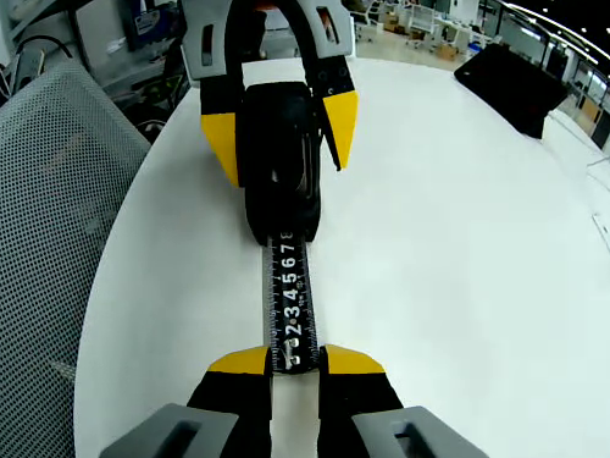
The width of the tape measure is two centimetres.
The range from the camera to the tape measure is thirteen centimetres.
